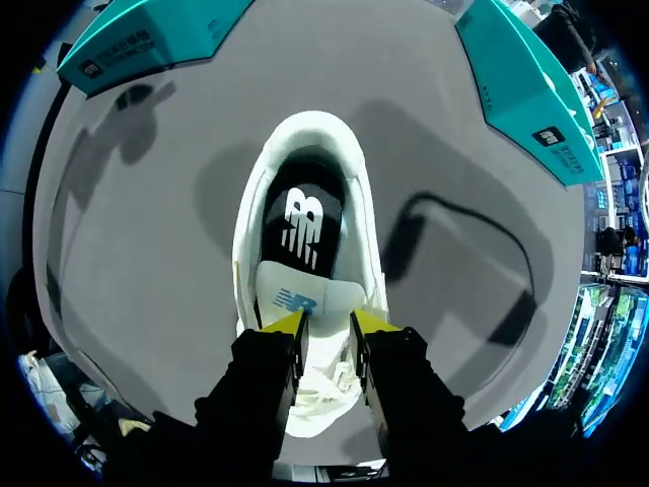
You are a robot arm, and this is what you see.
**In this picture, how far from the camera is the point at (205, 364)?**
188 millimetres

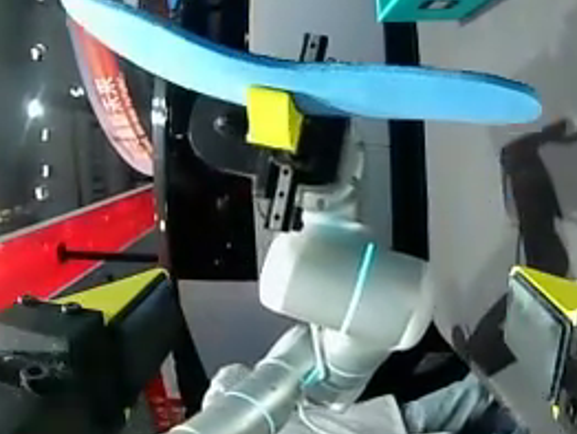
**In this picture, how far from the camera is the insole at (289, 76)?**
204 millimetres

